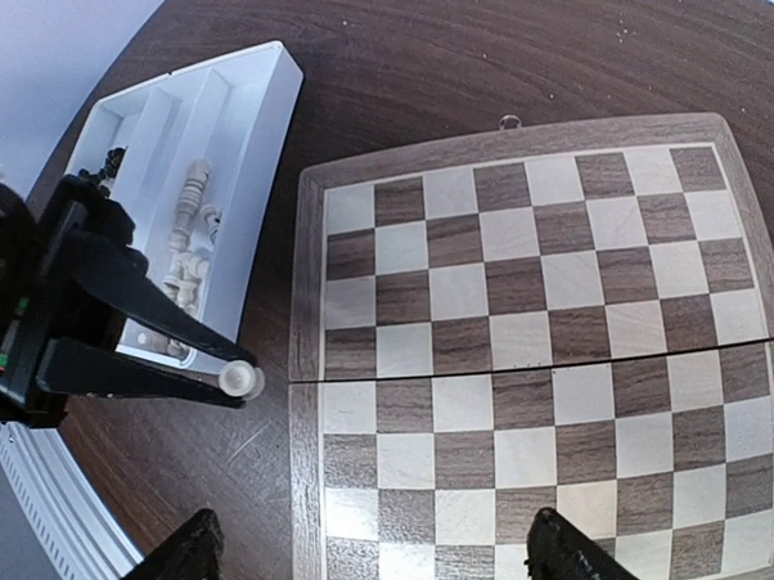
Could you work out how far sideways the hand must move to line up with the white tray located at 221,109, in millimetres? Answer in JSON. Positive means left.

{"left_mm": 142}

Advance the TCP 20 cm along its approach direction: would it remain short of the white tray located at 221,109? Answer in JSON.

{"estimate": true}

